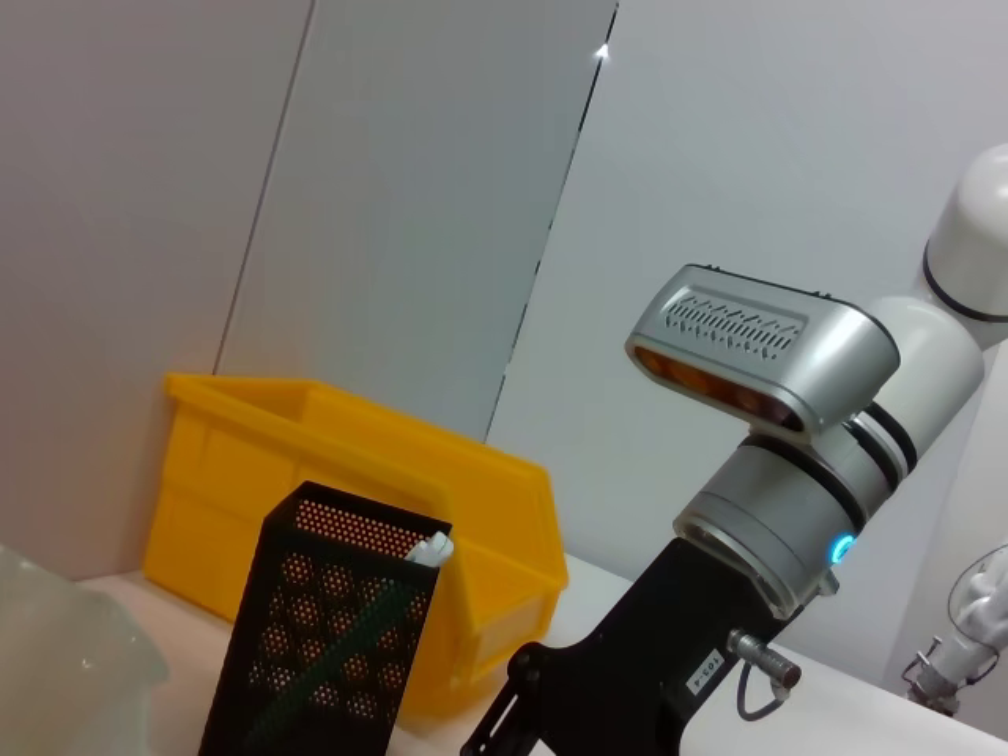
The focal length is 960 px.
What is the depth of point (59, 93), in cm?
42.6
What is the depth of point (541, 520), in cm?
58.5
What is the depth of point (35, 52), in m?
0.410
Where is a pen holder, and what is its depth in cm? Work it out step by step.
Pixel: (334, 599)
Endpoints: (237, 613), (412, 663)
Apparent size = sqrt((412 - 237)**2 + (663 - 613)**2) = 182 px
True size ~ 7.0 cm
Distance from the camera = focal length * true size / apparent size = 960 * 7.0 / 182 = 36.9 cm
